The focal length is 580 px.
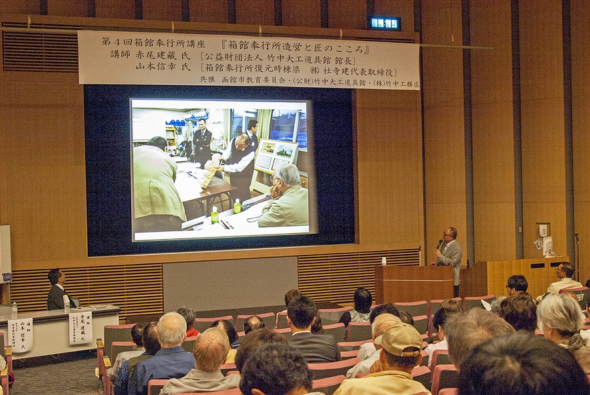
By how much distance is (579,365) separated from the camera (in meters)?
0.92

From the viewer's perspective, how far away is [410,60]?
26.6ft

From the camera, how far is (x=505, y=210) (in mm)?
10016

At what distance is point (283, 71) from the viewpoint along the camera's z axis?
300 inches

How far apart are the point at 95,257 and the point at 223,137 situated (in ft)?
8.50

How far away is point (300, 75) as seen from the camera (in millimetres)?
7684

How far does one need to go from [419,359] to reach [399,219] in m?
7.68

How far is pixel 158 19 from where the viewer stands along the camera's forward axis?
28.9ft

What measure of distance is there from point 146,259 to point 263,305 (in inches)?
76.8

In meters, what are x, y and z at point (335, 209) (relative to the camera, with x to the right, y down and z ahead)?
(0.68, 0.20, 9.62)

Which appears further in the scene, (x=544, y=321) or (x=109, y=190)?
(x=109, y=190)

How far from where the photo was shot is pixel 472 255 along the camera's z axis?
10328 mm

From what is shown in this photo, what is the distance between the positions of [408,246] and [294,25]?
4.16 metres

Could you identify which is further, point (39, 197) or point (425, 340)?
point (39, 197)

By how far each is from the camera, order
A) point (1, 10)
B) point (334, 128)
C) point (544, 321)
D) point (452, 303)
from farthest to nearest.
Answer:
point (334, 128) > point (1, 10) > point (452, 303) > point (544, 321)

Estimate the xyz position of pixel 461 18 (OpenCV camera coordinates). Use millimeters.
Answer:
(2922, -3158, 10141)

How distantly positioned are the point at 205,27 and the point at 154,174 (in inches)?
93.2

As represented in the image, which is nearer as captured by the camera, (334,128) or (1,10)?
(1,10)

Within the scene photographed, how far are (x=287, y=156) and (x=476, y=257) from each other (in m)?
3.87

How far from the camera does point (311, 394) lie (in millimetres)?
1769

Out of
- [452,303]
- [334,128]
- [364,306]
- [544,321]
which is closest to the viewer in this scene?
[544,321]

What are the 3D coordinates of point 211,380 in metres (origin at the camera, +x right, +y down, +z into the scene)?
(-0.40, 0.88, 2.77)

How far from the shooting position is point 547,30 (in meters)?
9.78
